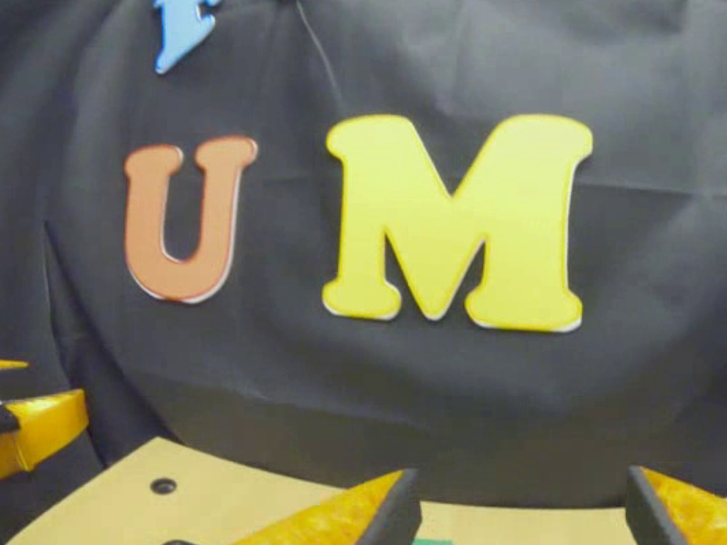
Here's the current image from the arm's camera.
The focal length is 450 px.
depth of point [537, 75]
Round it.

approx. 51 centimeters

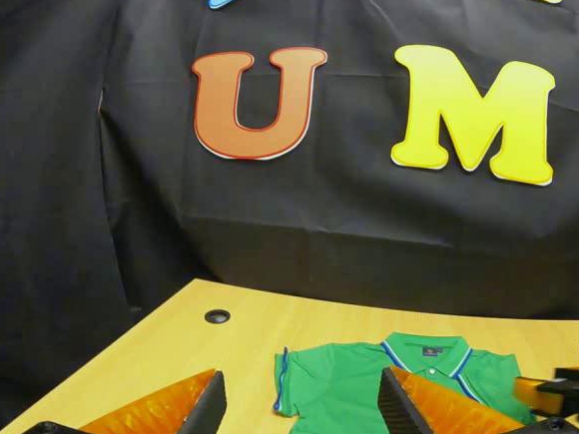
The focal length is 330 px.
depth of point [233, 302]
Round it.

approx. 66 centimeters

